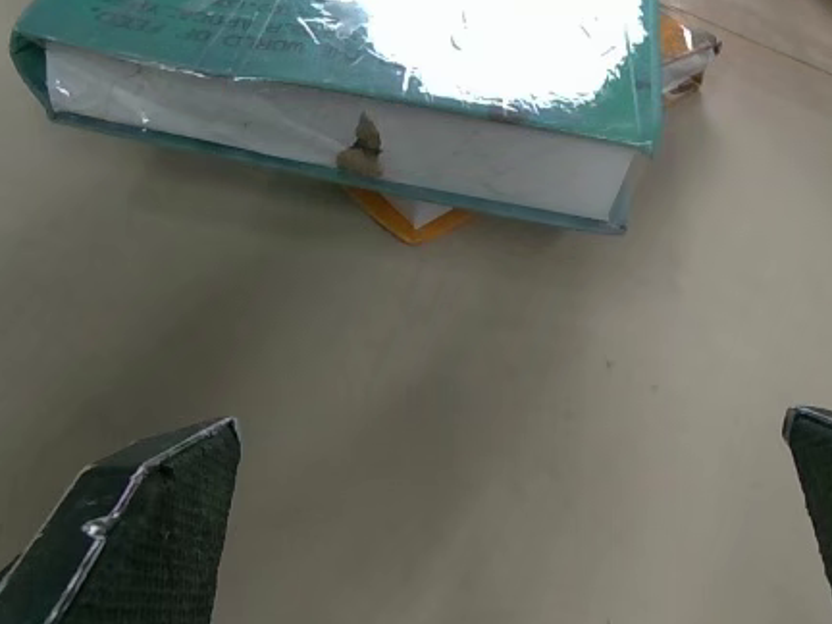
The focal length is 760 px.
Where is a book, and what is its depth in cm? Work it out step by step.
Location: (434, 47)
Opposite edges: (16, 61), (659, 61)
Size in pixels = 659 - 16 = 643 px
Real size ~ 17.3 cm
Distance = focal length * real size / size in pixels = 760 * 17.3 / 643 = 20.4 cm
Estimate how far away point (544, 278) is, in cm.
22.8
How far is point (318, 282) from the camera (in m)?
0.218
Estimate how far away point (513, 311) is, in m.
0.220
